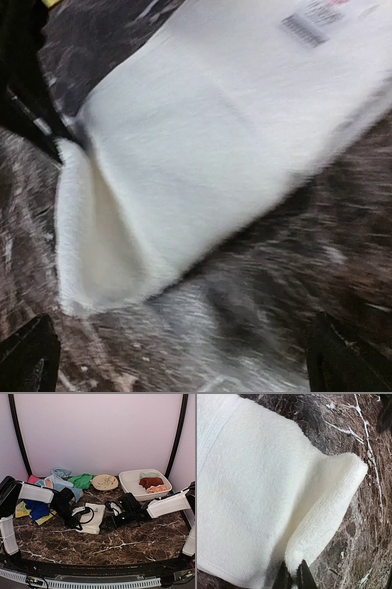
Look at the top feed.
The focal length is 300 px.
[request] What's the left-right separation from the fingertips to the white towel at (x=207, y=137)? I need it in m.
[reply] Right: 0.011 meters
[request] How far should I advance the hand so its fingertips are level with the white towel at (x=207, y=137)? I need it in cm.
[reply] 6.9 centimeters
